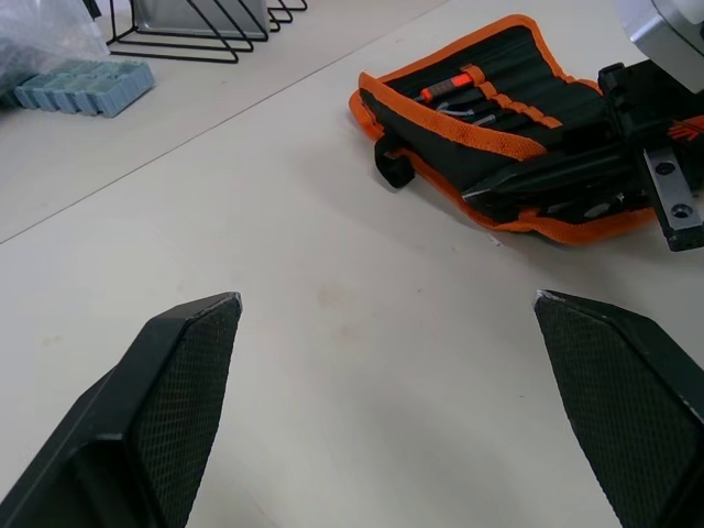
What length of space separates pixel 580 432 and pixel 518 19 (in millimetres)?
347

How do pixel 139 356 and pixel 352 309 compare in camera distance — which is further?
pixel 352 309

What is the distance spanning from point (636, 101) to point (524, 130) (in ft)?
0.367

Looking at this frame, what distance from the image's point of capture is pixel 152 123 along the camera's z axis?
0.344 m

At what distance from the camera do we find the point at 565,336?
0.089m

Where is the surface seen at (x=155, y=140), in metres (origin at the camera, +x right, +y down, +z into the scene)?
(-0.147, -0.092, 0.324)

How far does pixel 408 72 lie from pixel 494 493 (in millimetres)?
290

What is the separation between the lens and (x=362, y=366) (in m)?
0.173

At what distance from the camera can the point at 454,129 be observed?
0.734ft

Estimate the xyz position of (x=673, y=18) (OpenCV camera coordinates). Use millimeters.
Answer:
(96, -73, 128)

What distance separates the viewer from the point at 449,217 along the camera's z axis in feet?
0.749

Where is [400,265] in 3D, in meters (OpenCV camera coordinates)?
(0.024, 0.001, 0.209)

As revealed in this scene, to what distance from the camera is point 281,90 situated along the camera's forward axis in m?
0.359

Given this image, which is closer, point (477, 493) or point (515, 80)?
point (477, 493)

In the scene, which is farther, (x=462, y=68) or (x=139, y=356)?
(x=462, y=68)

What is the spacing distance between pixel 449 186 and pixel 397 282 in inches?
2.91

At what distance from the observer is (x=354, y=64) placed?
37.8cm

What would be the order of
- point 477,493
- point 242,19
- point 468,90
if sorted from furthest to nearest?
point 242,19
point 468,90
point 477,493

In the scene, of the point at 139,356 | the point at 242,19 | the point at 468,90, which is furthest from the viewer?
the point at 242,19

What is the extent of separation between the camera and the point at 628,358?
0.069 meters

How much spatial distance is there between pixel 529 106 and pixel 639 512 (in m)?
0.285

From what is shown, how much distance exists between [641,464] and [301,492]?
104 millimetres

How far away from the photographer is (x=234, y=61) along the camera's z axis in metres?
0.412
